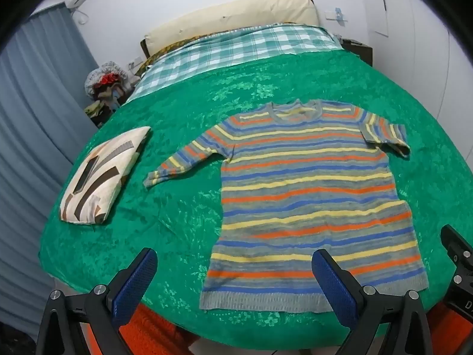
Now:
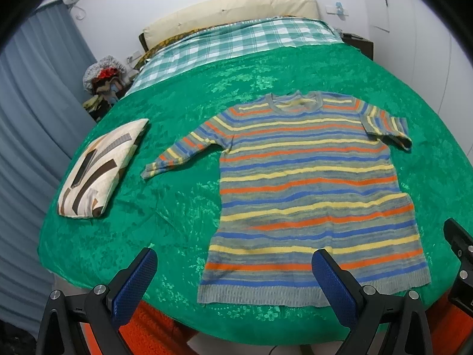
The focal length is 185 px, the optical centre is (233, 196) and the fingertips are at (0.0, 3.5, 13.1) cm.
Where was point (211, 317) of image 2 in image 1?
[213, 323]
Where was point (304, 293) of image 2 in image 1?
[303, 300]
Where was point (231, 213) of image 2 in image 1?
[232, 222]
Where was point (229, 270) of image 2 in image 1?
[230, 277]
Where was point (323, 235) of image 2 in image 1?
[322, 243]
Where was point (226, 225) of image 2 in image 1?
[228, 234]
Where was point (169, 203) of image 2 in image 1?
[171, 212]
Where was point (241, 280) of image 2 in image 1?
[242, 287]
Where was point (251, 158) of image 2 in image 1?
[252, 168]
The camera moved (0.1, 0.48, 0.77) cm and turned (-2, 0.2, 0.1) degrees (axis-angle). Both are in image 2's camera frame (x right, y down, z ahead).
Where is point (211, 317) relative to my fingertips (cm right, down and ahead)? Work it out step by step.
Match in image 1: (213, 323)
Lens distortion: too large to triangulate
Depth by eye ≈ 21.9 cm
Right of the camera ≈ -3.0 cm
Down from the camera ≈ 17.1 cm
Offset = (right, down, depth) - fingertips = (-3.0, 17.1, 21.9) - (0.0, 3.5, 13.1) = (-3.0, 13.6, 8.8) cm
Between the fingers? no
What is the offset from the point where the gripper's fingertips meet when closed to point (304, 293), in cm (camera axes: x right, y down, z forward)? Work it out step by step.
Match in image 1: (303, 300)
Lens distortion: too large to triangulate
Depth by eye ≈ 20.6 cm
Right of the camera ≈ 9.4 cm
Down from the camera ≈ 12.8 cm
Offset = (right, down, depth) - fingertips = (9.4, 12.8, 20.6) - (0.0, 3.5, 13.1) = (9.4, 9.3, 7.5) cm
Between the fingers? no
